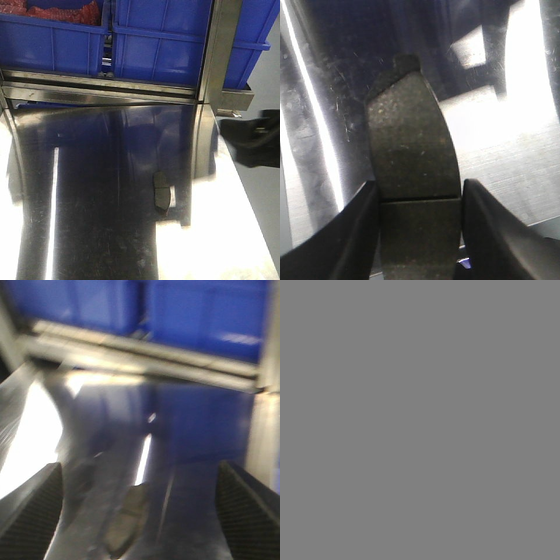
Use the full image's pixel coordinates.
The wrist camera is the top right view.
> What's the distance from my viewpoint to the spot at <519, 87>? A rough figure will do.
349 millimeters.
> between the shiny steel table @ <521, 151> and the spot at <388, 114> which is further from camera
The shiny steel table @ <521, 151>.
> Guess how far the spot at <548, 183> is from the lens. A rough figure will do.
310 millimeters.
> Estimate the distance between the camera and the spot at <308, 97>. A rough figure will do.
341 millimeters.
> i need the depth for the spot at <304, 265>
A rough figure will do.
64 millimeters.
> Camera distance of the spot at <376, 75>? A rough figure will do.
352 millimeters.
